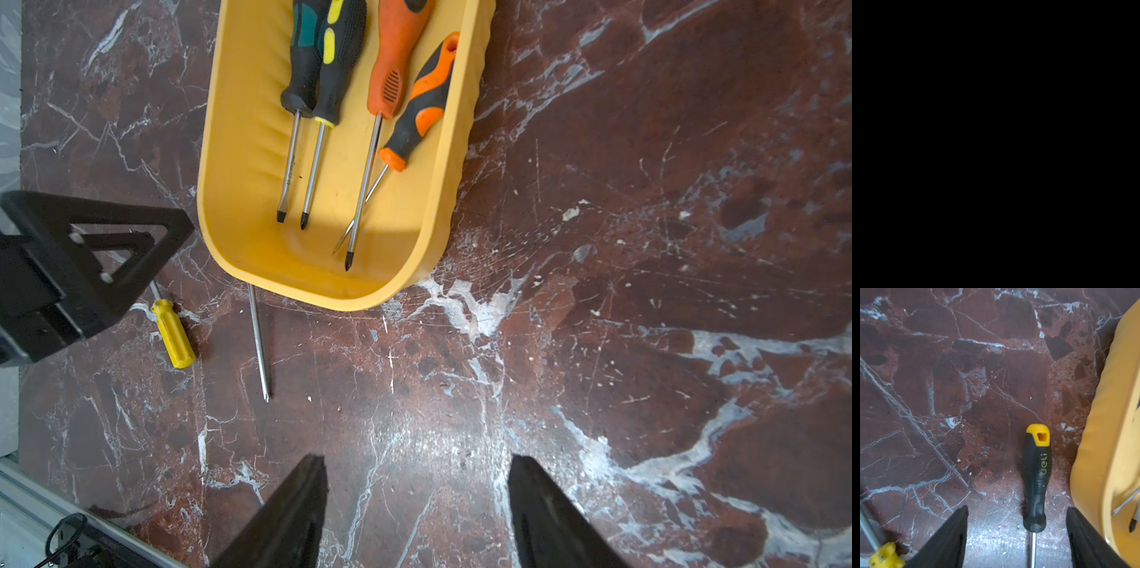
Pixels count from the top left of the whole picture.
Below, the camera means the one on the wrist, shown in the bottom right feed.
Which way is the storage box @ (1108, 433), left or right of the gripper jaws?
a: left
b: right
b
After going 2 in forward, am I still short of the black-and-yellow screwdriver @ (1036, 475)?
a: Yes
b: No
b
Under 3 in from my fingertips to the yellow-handled screwdriver @ (886, 555)?
a: Yes
b: No
b
How far to the side of the end effector does the black-and-yellow screwdriver @ (1036, 475) lie?
Right: 0.7 in
What is the distance between the camera and the storage box @ (1108, 433)?
a: 2.7 in
b: 4.4 in
c: 7.1 in
d: 1.7 in
b
